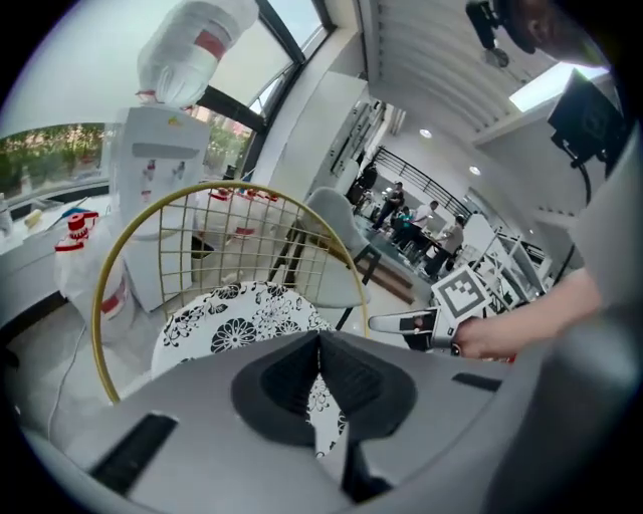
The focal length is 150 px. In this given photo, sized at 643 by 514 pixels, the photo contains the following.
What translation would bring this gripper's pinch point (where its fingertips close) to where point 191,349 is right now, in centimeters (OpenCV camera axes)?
(-22.9, 10.9, 8.1)

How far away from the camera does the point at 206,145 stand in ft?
1.312

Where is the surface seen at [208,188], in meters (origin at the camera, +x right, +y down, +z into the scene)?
(-0.187, -0.115, 0.211)

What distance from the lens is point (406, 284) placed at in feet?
7.131

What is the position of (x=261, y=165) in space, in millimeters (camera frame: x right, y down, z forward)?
(-578, -919, 1340)

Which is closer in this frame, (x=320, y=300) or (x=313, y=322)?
(x=313, y=322)

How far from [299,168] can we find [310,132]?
0.349 metres

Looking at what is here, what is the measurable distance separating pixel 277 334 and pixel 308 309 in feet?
0.380

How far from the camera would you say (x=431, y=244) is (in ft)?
10.192

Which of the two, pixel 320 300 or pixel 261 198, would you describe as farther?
pixel 261 198

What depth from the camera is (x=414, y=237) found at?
11.485ft

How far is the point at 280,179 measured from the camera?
134.6 centimetres

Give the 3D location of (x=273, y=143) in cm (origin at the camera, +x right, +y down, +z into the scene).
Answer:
(-43.9, -109.9, 123.7)

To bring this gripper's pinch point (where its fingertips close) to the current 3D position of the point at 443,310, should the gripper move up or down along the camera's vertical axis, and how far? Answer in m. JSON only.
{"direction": "down", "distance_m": 0.021}

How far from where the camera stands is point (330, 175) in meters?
1.555

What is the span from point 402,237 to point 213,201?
4.151m

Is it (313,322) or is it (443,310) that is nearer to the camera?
(443,310)

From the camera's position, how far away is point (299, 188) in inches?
52.39

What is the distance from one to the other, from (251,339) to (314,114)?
1646 millimetres

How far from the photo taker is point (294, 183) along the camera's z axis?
132.6 centimetres

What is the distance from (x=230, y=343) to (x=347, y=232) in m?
0.819

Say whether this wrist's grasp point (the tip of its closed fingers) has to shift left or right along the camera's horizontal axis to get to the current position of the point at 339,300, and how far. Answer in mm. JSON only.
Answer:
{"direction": "right", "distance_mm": 73}

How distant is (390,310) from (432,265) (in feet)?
8.007

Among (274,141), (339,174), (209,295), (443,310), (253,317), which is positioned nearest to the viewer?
(443,310)

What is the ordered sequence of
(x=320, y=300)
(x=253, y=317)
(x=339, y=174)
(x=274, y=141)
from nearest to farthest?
(x=253, y=317)
(x=320, y=300)
(x=274, y=141)
(x=339, y=174)

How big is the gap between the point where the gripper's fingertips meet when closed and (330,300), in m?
0.486

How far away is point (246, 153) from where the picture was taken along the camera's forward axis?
1.300m
